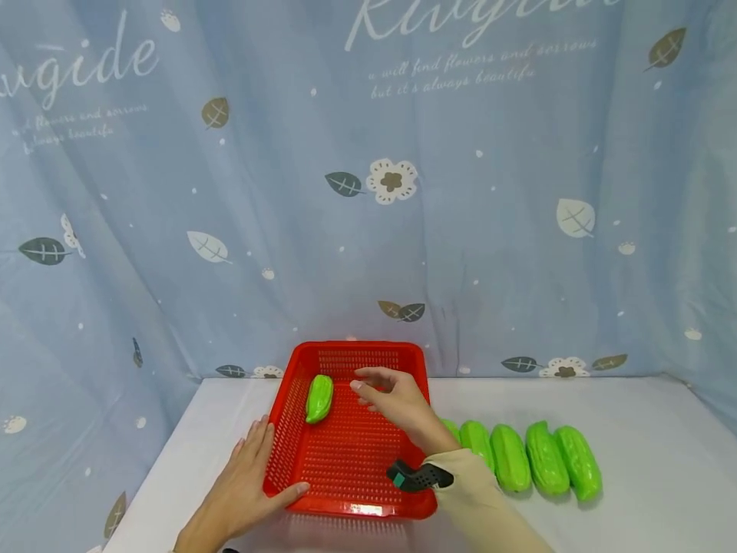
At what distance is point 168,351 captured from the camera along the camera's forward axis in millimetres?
735

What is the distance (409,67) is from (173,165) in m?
0.388

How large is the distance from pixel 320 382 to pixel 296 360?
0.243ft

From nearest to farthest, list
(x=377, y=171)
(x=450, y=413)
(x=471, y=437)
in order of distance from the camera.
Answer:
(x=377, y=171), (x=471, y=437), (x=450, y=413)

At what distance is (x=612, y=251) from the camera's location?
630 millimetres

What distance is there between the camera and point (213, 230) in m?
0.601

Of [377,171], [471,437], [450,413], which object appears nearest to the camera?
[377,171]

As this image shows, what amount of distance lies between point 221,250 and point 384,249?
0.293m

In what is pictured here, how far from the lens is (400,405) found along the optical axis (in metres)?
0.450

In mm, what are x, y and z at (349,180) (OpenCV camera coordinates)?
(-32, -172, 571)

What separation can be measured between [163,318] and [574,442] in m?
0.783

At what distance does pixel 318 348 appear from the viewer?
74.0 cm

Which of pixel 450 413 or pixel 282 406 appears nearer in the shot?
pixel 282 406

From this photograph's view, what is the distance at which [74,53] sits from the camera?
0.458 m

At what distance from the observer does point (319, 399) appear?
0.680 metres

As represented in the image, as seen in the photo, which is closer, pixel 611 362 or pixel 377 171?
pixel 377 171

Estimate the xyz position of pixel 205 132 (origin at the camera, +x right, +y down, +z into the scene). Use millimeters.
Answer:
(-247, -242, 518)

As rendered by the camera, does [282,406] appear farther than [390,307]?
No

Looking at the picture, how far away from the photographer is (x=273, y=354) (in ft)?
2.516

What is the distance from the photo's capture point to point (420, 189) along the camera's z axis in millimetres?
561

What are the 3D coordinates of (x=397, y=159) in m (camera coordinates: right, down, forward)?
(0.042, -0.198, 0.548)

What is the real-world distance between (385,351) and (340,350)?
9.4 centimetres

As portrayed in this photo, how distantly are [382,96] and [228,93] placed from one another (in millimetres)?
222
